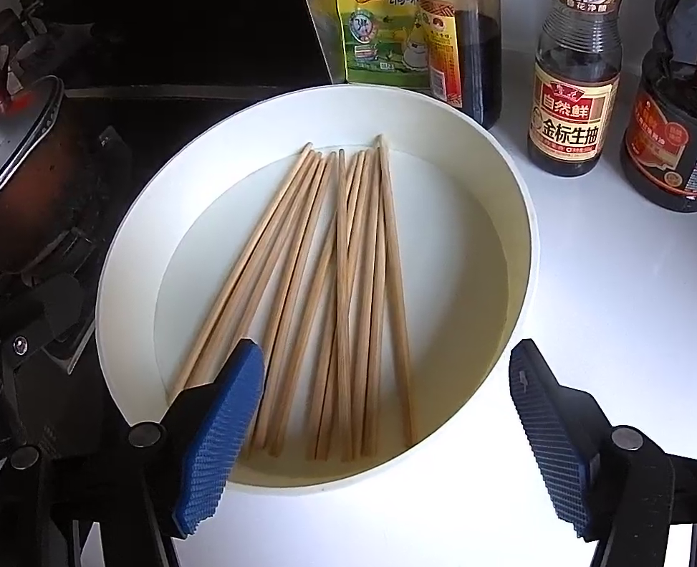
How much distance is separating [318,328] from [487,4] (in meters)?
0.259

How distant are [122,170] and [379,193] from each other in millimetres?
268

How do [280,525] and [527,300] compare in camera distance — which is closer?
[527,300]

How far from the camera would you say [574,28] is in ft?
0.712

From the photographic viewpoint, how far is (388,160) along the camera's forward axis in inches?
13.45

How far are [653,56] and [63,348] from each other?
55.9cm

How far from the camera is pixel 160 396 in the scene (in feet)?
0.916

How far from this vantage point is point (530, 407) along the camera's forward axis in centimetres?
9.3

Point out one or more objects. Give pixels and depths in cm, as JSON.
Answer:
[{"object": "tray", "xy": [118, 287], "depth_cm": 29.1}]

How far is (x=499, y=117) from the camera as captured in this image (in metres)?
0.373

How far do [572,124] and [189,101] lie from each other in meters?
0.466

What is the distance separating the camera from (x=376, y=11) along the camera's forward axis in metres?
0.374

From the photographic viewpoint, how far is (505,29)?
1.200 ft

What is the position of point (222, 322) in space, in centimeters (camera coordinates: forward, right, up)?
(30.1, -8.9, -2.9)

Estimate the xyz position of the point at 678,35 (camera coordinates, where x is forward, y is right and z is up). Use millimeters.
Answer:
(187, 208, 154)

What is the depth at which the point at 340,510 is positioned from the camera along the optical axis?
250 mm

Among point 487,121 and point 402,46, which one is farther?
point 402,46

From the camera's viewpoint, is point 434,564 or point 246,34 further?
point 246,34
